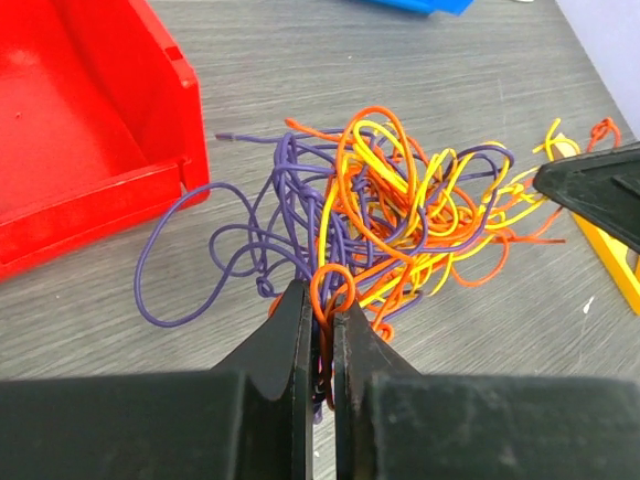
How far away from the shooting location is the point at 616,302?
461 millimetres

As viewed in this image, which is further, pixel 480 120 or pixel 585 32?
pixel 585 32

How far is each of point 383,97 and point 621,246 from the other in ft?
0.960

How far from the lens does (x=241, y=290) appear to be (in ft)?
0.941

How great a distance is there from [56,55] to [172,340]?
0.183m

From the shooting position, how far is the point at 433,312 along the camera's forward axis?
34.8 cm

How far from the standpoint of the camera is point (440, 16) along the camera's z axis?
503 mm

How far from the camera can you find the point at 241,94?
342 millimetres

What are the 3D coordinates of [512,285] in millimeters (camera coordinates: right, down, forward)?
(164, 39, 400)

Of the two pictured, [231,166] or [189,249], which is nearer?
[189,249]

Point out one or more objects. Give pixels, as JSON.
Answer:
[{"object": "cables", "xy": [387, 208]}]

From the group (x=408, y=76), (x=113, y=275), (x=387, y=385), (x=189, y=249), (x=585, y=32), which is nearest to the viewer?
(x=387, y=385)

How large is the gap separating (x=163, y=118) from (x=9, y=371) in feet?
0.464

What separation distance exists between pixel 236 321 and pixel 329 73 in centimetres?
22.3

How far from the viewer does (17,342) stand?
22.6cm

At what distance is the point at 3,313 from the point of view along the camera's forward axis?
0.228 metres

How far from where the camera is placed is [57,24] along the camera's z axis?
294 mm

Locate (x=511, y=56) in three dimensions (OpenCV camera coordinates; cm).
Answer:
(22.1, -21.1, 54.2)
